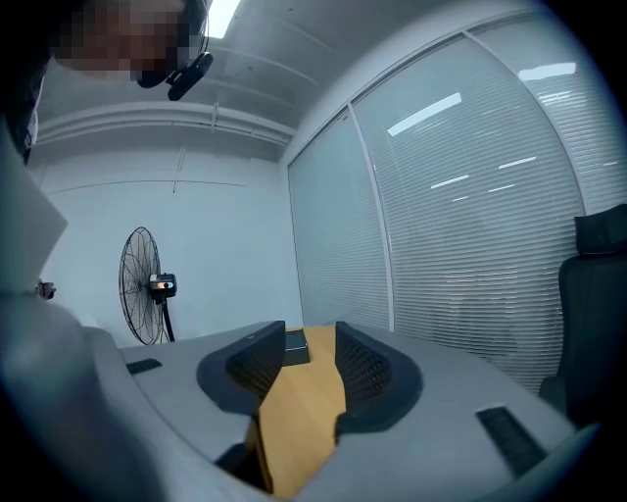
Give me the depth of the spot at (448, 259). (in millimeters) -> 580 millimeters
At what distance from the camera does the spot at (323, 193) appear (millimeters)? -> 1319 millimeters
Estimate depth: the spot at (364, 225). (in millimeters) -> 988 millimeters
Check if the spot at (339, 123) is closer to camera than the spot at (435, 260). -> No
the spot at (335, 132) further than 2600 millimeters from cam -> No
From where this photo was taken, how far away is the spot at (428, 298) (millimeters)? -> 657 millimeters
Using depth, how far is the spot at (448, 259) from the spot at (323, 193) (millimeters)? -> 1092 millimeters
